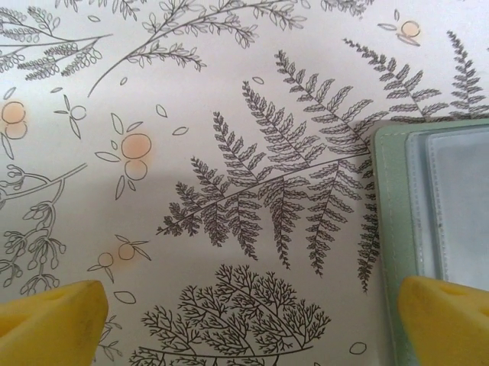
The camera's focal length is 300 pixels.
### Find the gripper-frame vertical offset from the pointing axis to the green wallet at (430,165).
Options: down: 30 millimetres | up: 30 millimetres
up: 30 millimetres

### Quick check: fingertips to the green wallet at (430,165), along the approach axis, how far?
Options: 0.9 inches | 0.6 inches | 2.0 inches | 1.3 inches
1.3 inches

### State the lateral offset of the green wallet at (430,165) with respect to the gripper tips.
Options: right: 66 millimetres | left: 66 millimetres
right: 66 millimetres

